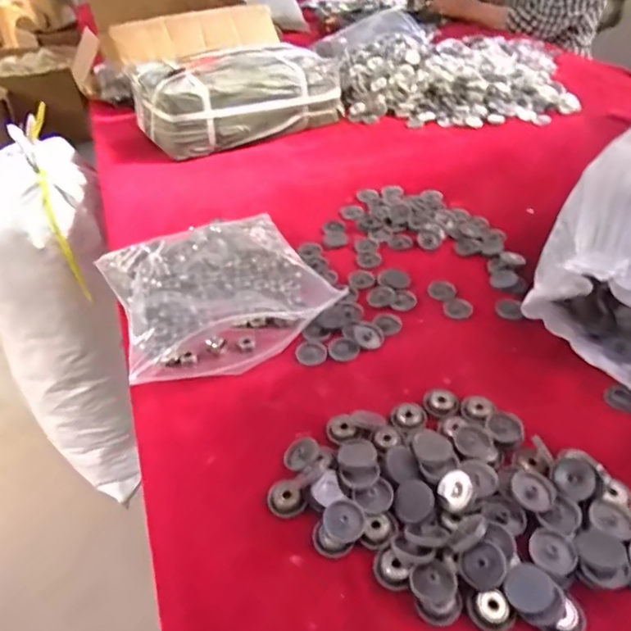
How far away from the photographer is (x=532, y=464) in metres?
0.472

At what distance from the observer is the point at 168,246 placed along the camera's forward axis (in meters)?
0.701

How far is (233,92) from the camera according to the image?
1.012 m

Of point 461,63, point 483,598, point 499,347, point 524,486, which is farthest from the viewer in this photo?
point 461,63

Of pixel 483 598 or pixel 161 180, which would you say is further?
pixel 161 180

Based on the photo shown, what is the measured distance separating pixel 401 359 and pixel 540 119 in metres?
0.849

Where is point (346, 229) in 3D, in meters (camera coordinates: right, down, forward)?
(0.046, -0.128, 0.797)

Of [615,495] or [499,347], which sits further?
[499,347]

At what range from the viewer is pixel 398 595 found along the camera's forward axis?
393 millimetres

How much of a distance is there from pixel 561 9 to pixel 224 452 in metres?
1.982

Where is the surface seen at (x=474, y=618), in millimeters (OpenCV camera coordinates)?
(113, 216, 379)

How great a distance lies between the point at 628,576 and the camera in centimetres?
38.9

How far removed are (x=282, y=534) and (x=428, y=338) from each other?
28.9cm

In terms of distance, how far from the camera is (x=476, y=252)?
0.747 metres

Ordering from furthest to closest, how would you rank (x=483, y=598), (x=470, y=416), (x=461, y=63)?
(x=461, y=63)
(x=470, y=416)
(x=483, y=598)

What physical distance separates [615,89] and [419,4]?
0.874 meters

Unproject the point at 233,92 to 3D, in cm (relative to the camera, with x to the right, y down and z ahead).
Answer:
(-15.5, -42.4, 101.2)

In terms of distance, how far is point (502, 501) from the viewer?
0.434 metres

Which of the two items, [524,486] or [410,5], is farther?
[410,5]

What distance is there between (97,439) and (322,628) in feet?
3.327

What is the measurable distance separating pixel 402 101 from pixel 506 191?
16.51 inches

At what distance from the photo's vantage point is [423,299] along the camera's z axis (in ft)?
2.177

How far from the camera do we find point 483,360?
59.4 cm
